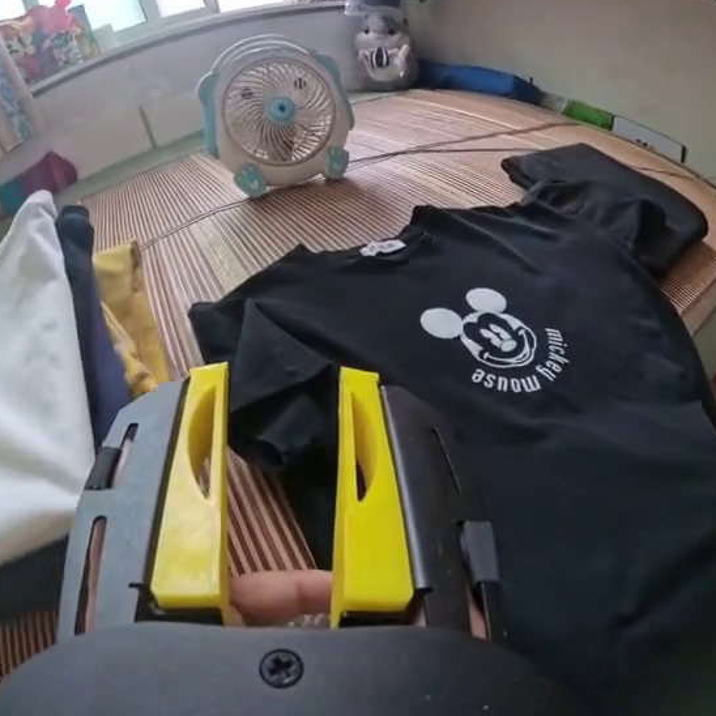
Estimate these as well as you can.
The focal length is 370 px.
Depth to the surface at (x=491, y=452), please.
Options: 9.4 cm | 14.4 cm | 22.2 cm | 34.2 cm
34.2 cm
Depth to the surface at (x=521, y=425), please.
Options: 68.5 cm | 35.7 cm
35.7 cm
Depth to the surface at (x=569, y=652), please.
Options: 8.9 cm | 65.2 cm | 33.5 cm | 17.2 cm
17.2 cm
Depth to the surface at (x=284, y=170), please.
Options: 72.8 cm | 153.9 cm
72.8 cm
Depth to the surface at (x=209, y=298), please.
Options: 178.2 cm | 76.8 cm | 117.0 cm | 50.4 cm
50.4 cm
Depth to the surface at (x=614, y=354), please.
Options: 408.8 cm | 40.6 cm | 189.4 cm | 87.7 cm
40.6 cm
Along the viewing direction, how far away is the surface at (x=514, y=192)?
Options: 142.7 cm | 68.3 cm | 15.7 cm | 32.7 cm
68.3 cm
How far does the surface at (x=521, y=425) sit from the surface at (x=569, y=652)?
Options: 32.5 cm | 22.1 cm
22.1 cm
